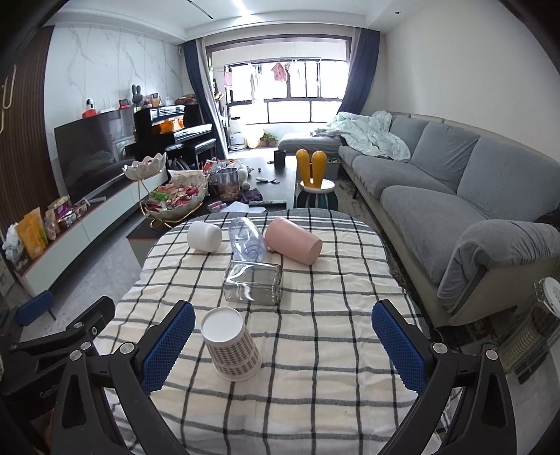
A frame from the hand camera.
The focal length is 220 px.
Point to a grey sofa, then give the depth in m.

(455, 182), 1.12 m

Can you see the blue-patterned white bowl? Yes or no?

no

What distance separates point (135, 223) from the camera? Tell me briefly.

Maybe 1.73 m.

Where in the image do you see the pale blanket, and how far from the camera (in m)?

(368, 135), 2.01 m

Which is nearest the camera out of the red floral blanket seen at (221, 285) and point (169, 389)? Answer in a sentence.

I can't find the red floral blanket in this picture.

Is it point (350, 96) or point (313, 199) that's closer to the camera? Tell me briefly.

Going with point (313, 199).

